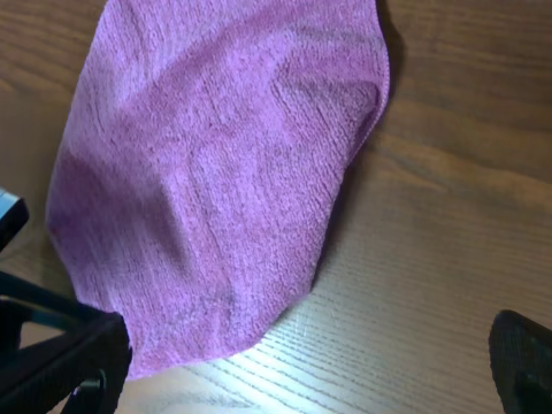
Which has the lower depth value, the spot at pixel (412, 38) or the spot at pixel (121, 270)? spot at pixel (412, 38)
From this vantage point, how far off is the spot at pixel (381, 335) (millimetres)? 235
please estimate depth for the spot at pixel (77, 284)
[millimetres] 315
